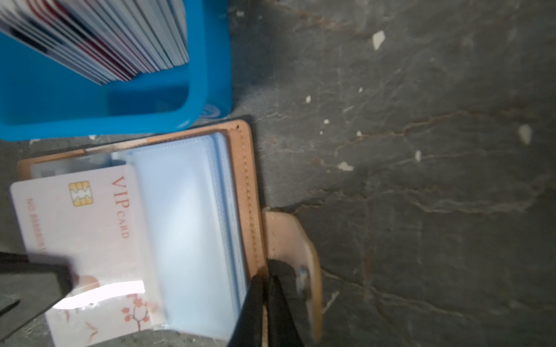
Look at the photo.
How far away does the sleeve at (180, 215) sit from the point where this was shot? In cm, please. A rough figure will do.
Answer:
10 cm from the camera.
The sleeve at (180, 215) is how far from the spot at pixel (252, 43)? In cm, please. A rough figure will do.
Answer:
I get 8 cm.
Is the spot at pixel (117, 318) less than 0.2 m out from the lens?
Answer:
Yes.
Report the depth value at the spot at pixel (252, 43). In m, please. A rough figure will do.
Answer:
The spot at pixel (252, 43) sits about 0.09 m away.
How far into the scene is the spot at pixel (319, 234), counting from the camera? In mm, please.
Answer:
Roughly 90 mm.
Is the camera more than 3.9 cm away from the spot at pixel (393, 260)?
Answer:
Yes.
